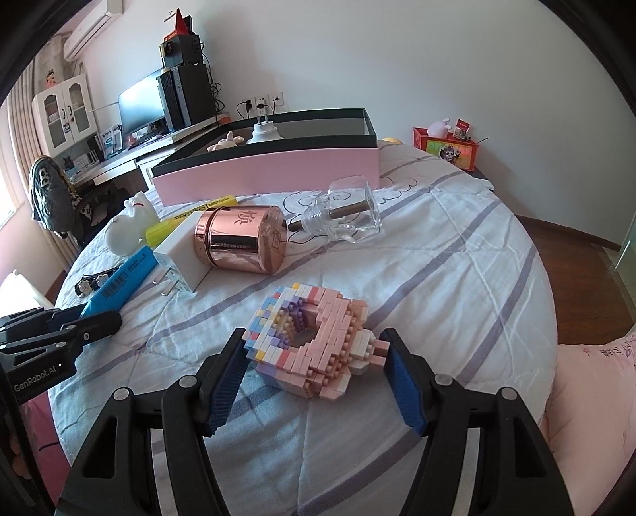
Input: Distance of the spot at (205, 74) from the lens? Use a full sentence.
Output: The range from the camera to the spot at (205, 74) is 37.8 in.
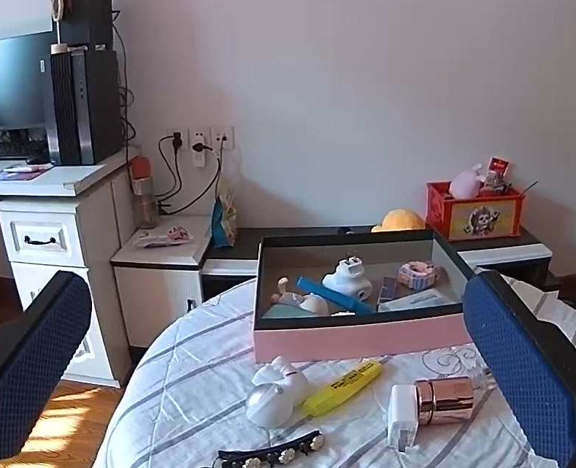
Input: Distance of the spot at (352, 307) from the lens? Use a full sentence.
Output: The range from the camera to the spot at (352, 307) is 22.0 in.
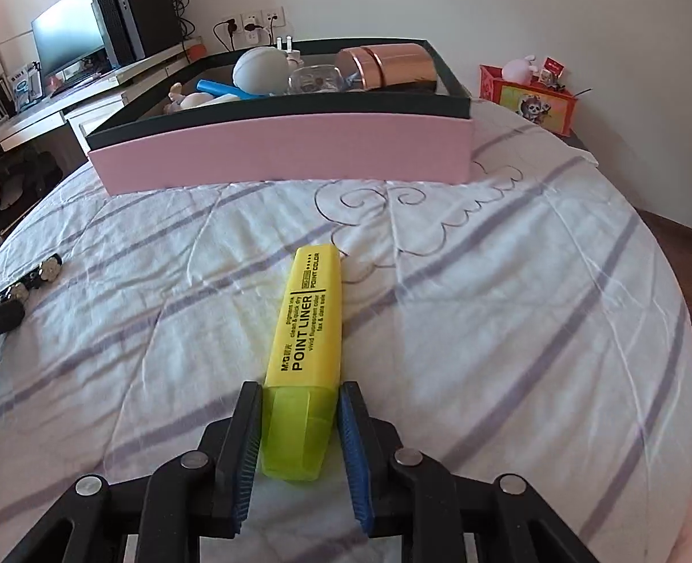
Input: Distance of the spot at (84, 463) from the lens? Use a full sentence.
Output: The range from the camera to the spot at (84, 463) is 3.8 in.
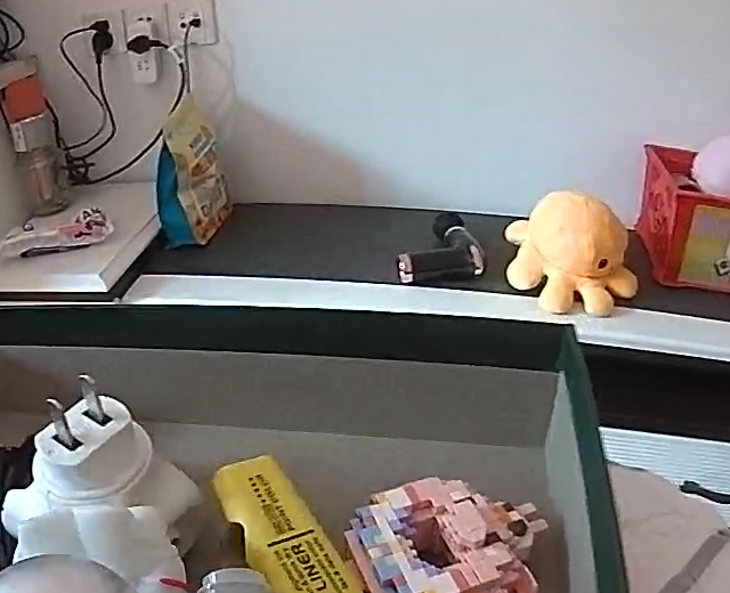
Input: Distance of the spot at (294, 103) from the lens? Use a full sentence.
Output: The range from the camera to the spot at (294, 103) is 47.1 in.
